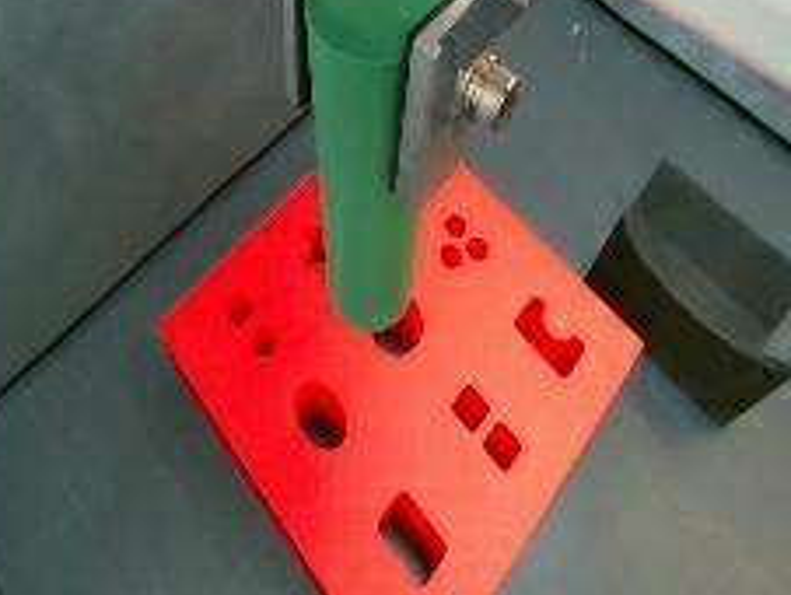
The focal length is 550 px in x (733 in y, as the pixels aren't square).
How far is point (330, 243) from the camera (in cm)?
16.9
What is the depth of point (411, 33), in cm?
11.2
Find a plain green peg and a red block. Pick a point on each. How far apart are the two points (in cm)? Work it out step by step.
Plain green peg: at (362, 152), depth ≈ 13.4 cm
Red block: at (246, 362), depth ≈ 35.1 cm
Offset in the image plane ≈ 9.8 cm
Depth offset = 35.1 − 13.4 = 21.7 cm
Distance = √(offset in the image plane² + depth offset²) = √(9.8² + 21.7²) = 23.8 cm
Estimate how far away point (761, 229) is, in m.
0.457
